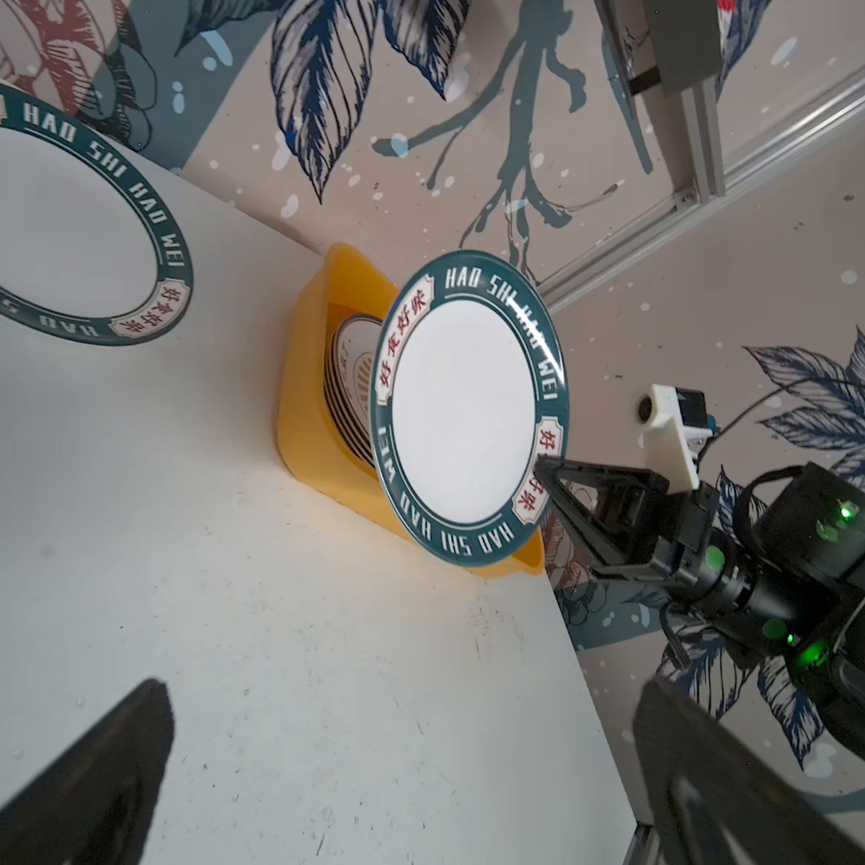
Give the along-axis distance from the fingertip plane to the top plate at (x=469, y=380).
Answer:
About 9.1in.
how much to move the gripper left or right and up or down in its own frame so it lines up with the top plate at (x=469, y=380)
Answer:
Right: 1.9in and down: 1.2in.
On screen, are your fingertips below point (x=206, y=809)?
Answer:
No.
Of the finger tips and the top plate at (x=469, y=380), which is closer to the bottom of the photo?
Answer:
The finger tips.
